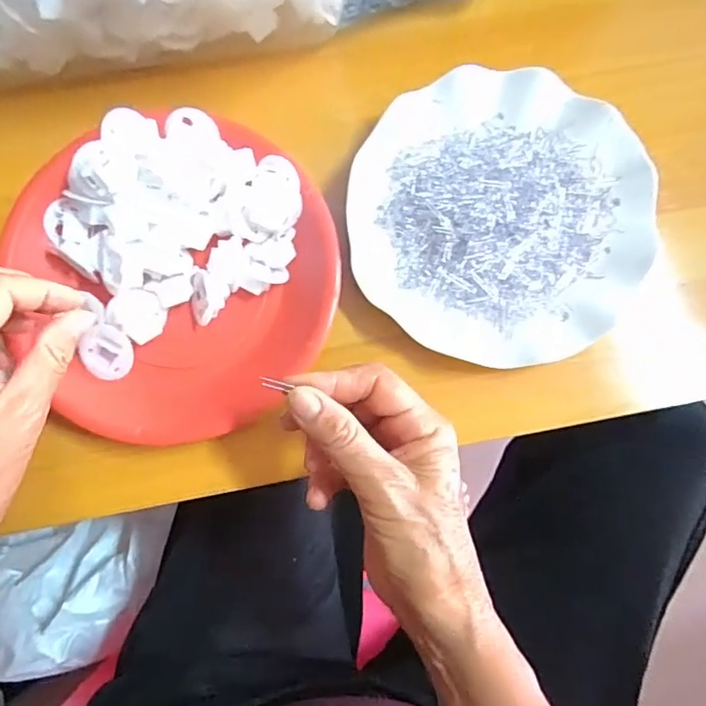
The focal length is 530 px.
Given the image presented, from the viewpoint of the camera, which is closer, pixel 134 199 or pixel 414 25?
pixel 134 199

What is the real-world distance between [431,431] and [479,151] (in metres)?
0.184

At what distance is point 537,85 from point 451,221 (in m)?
0.111

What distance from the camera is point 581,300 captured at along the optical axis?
1.068ft

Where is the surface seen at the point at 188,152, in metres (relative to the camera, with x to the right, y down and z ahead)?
(-0.098, -0.119, 0.319)

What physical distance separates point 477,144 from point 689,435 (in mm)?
291

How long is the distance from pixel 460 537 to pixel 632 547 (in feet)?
0.839

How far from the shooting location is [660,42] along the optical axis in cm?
37.2

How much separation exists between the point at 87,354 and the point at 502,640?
26.9 centimetres

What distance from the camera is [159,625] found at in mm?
405

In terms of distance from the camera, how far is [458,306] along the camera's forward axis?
32.2cm

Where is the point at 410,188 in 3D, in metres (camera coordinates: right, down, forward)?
(0.035, -0.101, 0.329)

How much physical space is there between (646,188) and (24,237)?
0.375m

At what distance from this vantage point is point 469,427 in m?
0.323

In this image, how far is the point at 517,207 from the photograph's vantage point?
31.8 cm

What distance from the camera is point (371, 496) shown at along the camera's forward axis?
23.6 centimetres

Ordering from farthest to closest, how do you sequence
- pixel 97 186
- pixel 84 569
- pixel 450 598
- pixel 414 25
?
pixel 84 569 → pixel 414 25 → pixel 97 186 → pixel 450 598

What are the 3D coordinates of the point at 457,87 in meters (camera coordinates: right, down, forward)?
(0.066, -0.168, 0.338)

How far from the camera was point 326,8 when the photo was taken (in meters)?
0.334

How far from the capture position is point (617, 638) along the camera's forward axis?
16.17 inches

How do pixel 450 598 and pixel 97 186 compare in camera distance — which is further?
pixel 97 186

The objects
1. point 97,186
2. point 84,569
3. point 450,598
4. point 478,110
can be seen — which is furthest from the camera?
point 84,569
